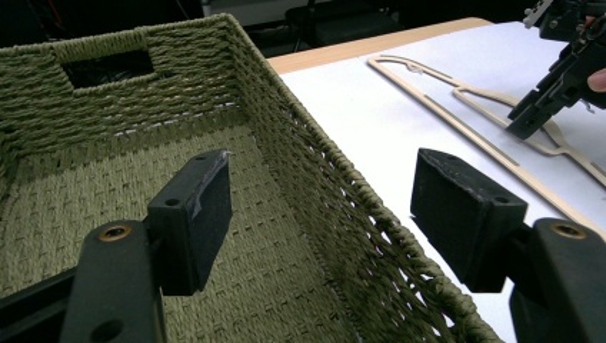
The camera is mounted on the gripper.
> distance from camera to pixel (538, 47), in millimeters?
547 millimeters
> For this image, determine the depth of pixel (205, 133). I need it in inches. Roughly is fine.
15 inches
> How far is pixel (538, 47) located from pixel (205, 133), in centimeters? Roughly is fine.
59 centimeters
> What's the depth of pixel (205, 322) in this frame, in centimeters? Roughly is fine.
22 centimeters
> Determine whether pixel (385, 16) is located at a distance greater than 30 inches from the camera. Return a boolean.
true
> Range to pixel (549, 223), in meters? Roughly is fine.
0.07 meters
